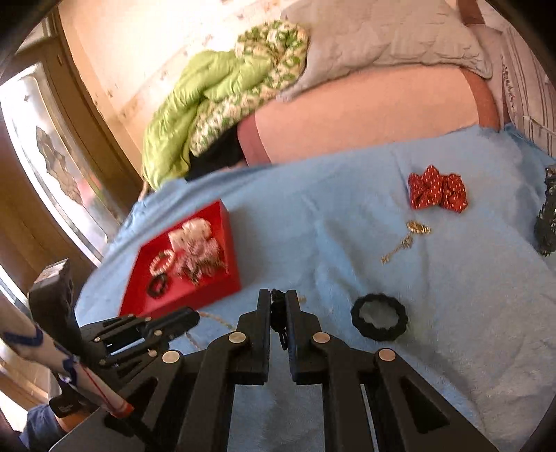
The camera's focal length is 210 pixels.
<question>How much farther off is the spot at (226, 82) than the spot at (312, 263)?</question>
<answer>The depth of the spot at (226, 82) minus the depth of the spot at (312, 263) comes out to 245 mm.</answer>
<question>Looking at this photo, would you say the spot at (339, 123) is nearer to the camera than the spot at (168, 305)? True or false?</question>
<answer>False.</answer>
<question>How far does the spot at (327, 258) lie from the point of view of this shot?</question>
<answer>From the lens, the spot at (327, 258) is about 255 mm away.</answer>
